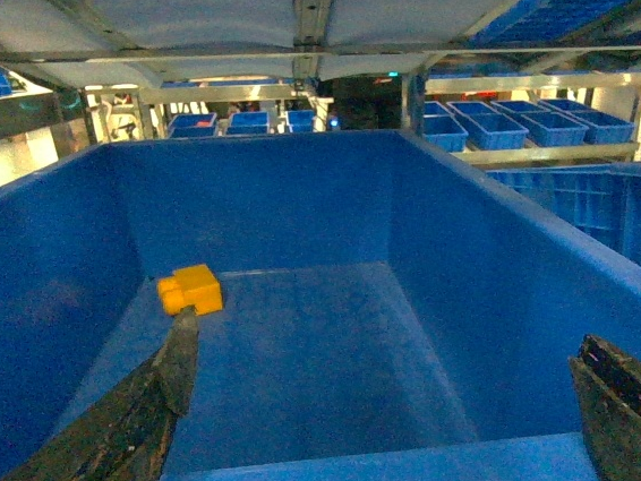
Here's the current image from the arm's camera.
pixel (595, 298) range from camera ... 181 mm
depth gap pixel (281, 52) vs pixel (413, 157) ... 142 mm
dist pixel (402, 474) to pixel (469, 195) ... 254 mm
